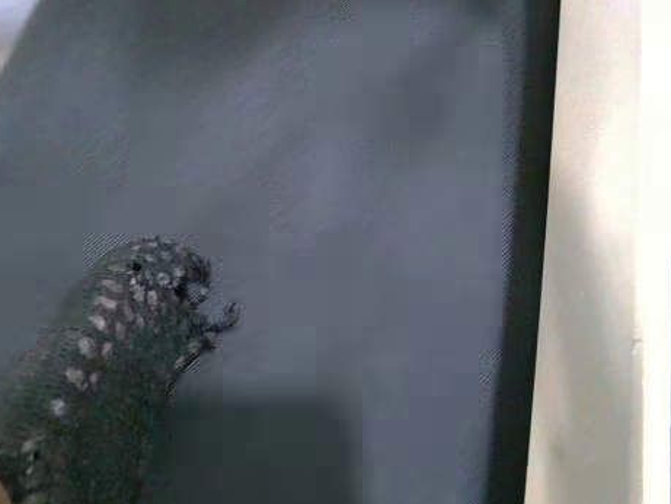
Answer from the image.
the point at (363, 226) z-depth ... 11.0 centimetres.
farther-by the point at (491, 360) vs the point at (127, 318) ... 2.6 centimetres.
range the point at (363, 226) to the point at (491, 360) ... 3.3 centimetres.
